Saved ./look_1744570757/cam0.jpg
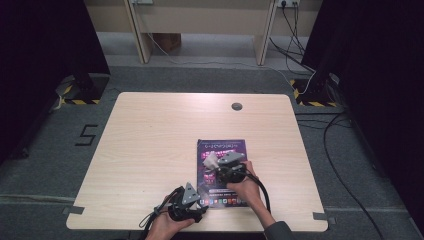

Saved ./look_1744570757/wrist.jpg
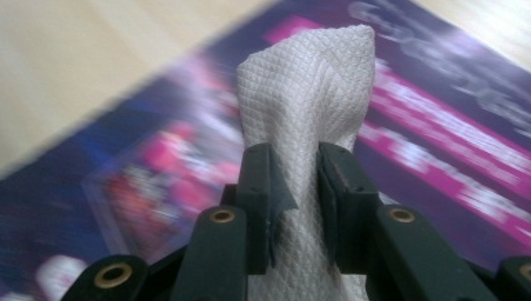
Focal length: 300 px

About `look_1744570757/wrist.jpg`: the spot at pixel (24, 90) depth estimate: 137 mm
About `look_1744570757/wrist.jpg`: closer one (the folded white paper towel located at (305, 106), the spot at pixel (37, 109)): the folded white paper towel located at (305, 106)
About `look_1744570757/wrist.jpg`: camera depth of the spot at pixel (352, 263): 74 mm
